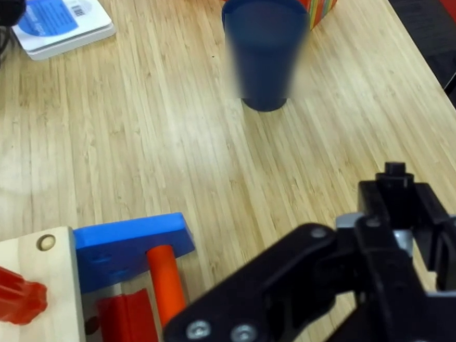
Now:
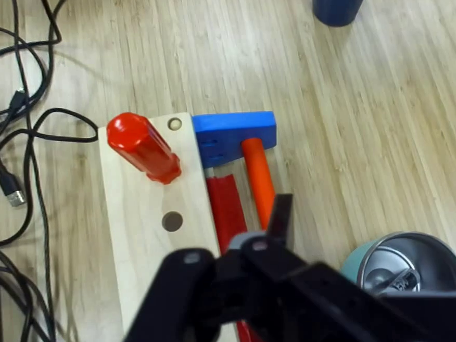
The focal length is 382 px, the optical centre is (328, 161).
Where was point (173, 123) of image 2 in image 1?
[45, 242]
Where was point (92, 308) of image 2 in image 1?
out of view
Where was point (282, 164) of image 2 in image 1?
[208, 268]
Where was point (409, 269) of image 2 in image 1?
out of view
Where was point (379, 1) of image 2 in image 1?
[311, 84]
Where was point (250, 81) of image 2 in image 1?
[171, 176]
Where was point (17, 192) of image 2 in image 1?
out of view
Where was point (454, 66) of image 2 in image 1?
[393, 143]
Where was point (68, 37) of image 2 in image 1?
out of view
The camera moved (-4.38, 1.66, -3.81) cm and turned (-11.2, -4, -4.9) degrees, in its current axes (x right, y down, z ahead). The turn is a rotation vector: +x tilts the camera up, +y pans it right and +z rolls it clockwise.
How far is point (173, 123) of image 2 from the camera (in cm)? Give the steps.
In image 1: (45, 242)
Lens distortion: small
Without the rotation = (45, 242) rotated by (11.2, 4, 4.9) degrees = (86, 143)
Parallax in x = 86 - 173 = -87 px
Pixels from centre = 86 - 328 = -242 px
Depth = (focal length * move right - pixels from centre * move ahead) / parallax = (382 * (-4.38) - (-242) * (-3.81)) / (-87) = (-1673.16 - 922.02) / (-87) = -2595.18 / (-87) = 29.8 cm
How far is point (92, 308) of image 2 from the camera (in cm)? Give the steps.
In image 1: out of view, so can't triangulate
Depth: about 35.8 cm
